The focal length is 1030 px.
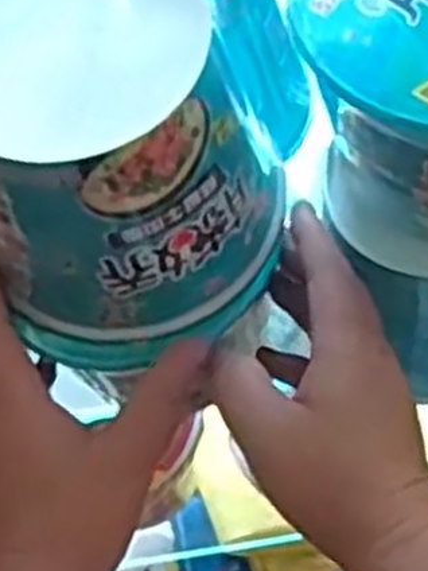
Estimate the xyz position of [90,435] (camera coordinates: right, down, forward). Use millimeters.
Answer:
(-48, 59, 411)

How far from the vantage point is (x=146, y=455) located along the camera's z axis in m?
0.41

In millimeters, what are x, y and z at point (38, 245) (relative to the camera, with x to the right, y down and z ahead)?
(-66, -15, 398)

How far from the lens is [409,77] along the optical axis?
1.140 feet

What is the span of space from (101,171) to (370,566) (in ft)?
0.55

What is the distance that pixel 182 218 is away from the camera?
1.276 feet

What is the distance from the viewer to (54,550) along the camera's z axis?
39.9 centimetres

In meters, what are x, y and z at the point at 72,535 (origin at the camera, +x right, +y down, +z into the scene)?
(-0.054, 0.095, 0.401)

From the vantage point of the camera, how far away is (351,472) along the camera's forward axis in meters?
0.38

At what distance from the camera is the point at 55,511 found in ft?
1.32

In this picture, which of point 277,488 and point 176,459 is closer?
point 277,488

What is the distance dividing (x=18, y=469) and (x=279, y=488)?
10.0cm

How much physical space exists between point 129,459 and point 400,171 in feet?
0.51

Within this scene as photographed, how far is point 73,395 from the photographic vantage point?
0.51 meters

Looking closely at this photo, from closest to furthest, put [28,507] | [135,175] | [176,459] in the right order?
[135,175]
[28,507]
[176,459]

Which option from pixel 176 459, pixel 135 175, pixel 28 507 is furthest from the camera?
pixel 176 459

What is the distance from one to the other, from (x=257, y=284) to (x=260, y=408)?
62 mm

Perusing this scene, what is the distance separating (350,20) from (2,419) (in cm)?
20.0

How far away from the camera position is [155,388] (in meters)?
0.42

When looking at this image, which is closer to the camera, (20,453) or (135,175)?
(135,175)

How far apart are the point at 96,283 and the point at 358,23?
140 mm

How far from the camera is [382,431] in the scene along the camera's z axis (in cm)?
38.4

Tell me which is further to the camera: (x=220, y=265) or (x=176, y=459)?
(x=176, y=459)
